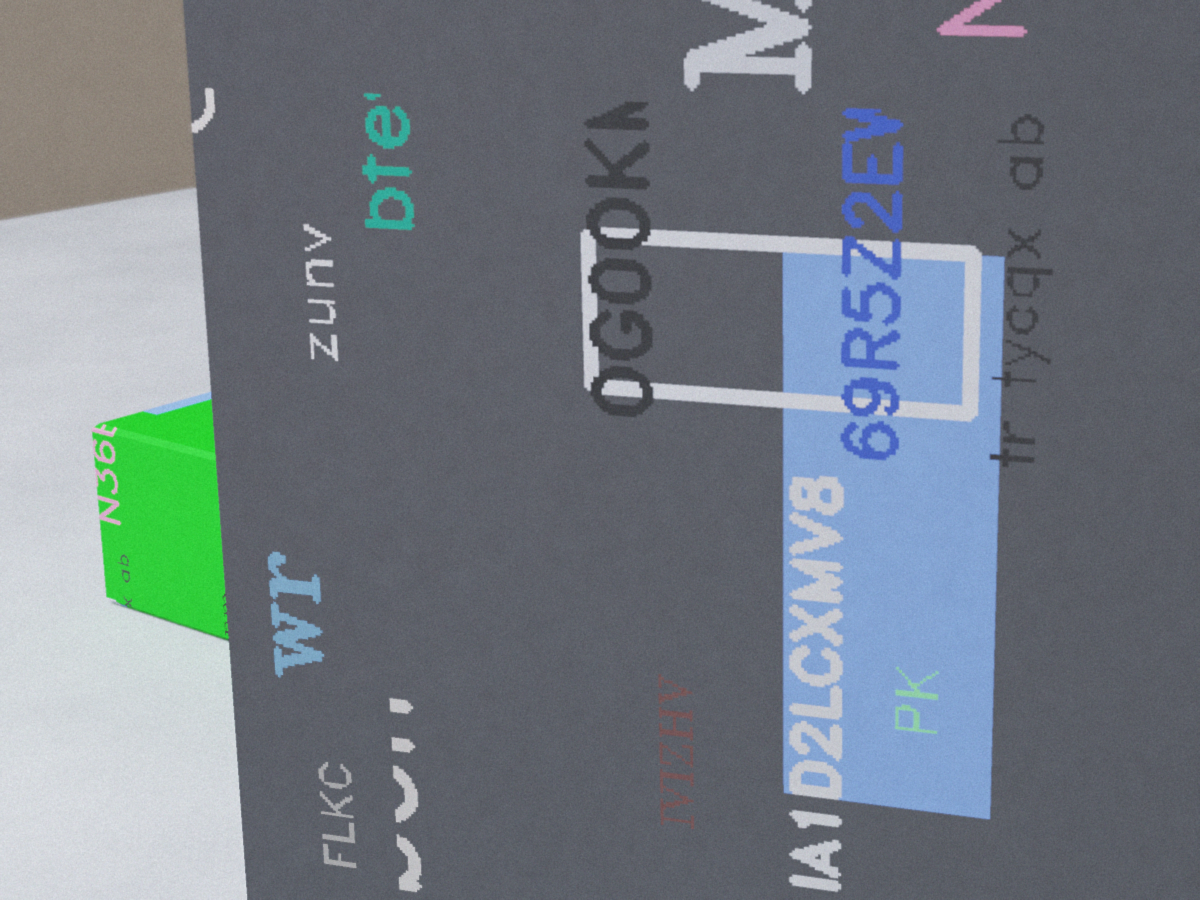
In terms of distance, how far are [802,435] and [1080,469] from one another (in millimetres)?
19

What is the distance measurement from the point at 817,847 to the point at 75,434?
30.2 cm

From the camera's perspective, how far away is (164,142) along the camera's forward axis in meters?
3.80

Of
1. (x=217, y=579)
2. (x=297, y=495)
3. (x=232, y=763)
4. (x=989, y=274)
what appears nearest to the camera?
(x=989, y=274)

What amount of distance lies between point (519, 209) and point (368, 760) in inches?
1.82

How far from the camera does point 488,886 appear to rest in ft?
0.61

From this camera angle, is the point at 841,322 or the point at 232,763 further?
the point at 232,763

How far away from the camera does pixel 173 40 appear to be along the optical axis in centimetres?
376.9

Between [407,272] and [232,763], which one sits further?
[232,763]

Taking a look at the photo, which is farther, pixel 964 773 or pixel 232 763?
pixel 232 763

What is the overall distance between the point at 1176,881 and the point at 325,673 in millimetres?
65

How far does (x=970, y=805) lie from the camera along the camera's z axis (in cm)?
17.1

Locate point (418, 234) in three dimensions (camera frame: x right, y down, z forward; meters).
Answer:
(-0.013, -0.015, 0.174)

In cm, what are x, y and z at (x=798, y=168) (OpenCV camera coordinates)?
(1.3, -1.9, 16.3)

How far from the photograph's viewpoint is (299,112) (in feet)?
0.57

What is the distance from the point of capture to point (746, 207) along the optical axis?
165mm

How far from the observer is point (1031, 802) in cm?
17.0

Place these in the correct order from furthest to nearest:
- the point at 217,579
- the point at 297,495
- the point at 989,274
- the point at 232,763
the point at 217,579
the point at 232,763
the point at 297,495
the point at 989,274

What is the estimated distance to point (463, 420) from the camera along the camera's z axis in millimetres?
177

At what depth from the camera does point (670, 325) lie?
0.555 ft

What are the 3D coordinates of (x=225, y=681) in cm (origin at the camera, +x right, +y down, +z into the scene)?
(-5.2, 3.2, 33.4)

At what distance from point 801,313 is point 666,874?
0.04 m
